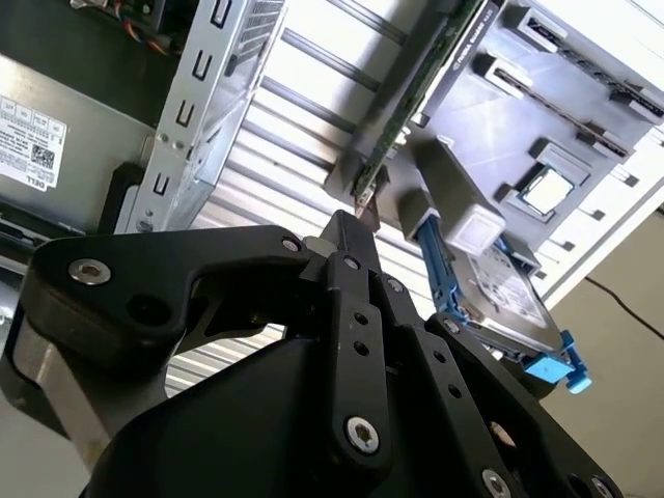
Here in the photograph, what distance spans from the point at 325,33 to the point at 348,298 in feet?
0.905

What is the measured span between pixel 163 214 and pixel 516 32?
274mm

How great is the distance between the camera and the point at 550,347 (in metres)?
0.280

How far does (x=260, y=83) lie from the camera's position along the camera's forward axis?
1.080 feet

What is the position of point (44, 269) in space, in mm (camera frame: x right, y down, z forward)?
(-46, 3, 66)

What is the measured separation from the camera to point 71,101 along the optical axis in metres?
0.189

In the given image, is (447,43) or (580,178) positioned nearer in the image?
(447,43)

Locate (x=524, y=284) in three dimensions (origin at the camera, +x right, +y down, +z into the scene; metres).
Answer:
(0.161, 0.030, 0.340)

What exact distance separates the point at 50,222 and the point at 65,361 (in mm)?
196

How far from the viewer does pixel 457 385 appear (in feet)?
0.279

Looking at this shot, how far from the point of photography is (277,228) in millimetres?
116

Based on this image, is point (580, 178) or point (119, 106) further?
point (580, 178)

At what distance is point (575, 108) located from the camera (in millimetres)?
330

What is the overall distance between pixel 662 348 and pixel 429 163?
176.7cm

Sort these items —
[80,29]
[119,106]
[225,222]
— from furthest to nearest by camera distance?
[225,222] > [80,29] > [119,106]

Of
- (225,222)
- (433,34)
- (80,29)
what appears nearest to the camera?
(80,29)

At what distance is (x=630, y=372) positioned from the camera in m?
1.633

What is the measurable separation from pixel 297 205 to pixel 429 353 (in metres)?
0.306

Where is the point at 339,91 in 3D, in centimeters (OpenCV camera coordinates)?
(0.7, -12.7, 33.2)

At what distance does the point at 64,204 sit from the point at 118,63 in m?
0.087

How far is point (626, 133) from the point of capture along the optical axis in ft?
1.118

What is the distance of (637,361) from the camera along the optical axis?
5.253 feet
